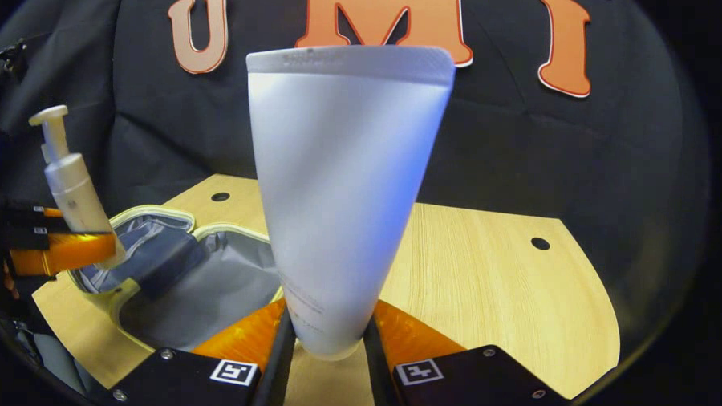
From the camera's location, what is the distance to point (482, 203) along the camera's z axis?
62.9cm

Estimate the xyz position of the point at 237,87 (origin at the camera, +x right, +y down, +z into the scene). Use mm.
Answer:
(-296, -322, 523)

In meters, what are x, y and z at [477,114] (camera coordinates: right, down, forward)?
(0.255, -0.206, 0.481)

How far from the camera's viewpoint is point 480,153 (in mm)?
539

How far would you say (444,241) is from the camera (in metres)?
0.531

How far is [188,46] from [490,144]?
823mm

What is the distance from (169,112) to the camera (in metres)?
0.588

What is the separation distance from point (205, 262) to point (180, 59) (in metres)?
0.632

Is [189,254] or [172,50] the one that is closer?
[189,254]

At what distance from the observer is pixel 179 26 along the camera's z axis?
0.411 metres

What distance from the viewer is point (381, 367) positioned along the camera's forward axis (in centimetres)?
8.0

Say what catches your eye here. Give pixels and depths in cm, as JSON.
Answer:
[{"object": "black cloth wall", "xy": [531, 156], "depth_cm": 50.9}, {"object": "pale wooden table", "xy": [491, 292], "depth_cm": 40.0}]

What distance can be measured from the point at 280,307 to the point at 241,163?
0.656m

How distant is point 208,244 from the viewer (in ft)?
1.287

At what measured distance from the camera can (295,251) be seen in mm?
74

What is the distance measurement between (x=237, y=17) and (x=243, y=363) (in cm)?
69.2

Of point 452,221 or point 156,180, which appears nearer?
point 452,221

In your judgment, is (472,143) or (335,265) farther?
(472,143)
